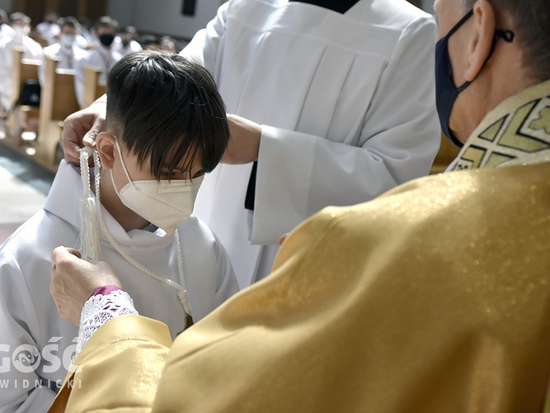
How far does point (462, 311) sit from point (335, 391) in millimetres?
154

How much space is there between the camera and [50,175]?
7.28m

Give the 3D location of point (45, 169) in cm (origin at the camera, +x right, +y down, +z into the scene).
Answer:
(-251, -40, 748)

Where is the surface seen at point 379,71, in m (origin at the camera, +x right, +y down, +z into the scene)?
(0.30, -0.39, 1.97)

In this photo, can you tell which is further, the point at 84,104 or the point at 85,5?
the point at 85,5

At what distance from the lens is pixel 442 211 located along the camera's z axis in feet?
2.41

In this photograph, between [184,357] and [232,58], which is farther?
[232,58]

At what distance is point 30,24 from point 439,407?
22.1m

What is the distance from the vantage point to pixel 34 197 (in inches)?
249

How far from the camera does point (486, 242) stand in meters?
0.71

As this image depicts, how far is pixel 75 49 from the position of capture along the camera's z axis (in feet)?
35.4

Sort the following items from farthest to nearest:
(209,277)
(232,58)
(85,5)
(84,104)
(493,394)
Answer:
(85,5) → (84,104) → (232,58) → (209,277) → (493,394)

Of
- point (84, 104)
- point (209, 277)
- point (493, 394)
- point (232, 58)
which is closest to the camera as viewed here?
point (493, 394)

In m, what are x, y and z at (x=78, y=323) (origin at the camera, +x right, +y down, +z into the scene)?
(-0.37, 0.22, 1.29)

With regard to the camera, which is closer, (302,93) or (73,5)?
(302,93)

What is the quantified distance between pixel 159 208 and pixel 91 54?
9349mm

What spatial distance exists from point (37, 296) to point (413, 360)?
3.43ft

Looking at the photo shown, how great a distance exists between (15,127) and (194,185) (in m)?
7.73

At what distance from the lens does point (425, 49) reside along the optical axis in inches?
77.2

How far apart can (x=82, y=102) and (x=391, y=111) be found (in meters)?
5.77

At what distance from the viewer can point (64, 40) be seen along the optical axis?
36.4 ft

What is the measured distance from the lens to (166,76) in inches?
60.7

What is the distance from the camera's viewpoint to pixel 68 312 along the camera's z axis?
4.32 ft
